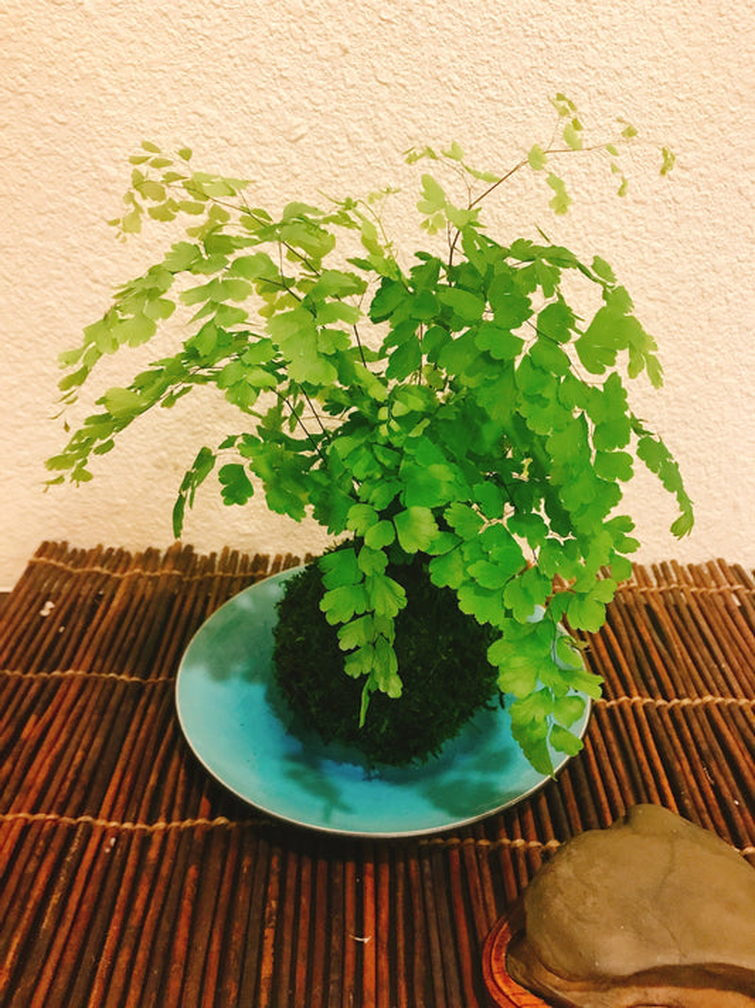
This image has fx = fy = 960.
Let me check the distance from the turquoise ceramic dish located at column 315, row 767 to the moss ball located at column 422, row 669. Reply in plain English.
Going straight from the turquoise ceramic dish located at column 315, row 767 to the moss ball located at column 422, row 669 covers 2.9 inches.
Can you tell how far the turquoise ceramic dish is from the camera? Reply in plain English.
From the lens, the turquoise ceramic dish is about 18.1 inches away.
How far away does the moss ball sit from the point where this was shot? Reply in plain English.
In camera coordinates, the moss ball has a depth of 17.3 inches.
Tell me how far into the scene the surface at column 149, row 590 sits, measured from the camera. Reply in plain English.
The surface at column 149, row 590 is at a depth of 24.5 inches.
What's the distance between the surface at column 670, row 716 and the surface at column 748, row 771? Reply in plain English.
The Euclidean distance from the surface at column 670, row 716 to the surface at column 748, row 771 measures 2.0 inches.
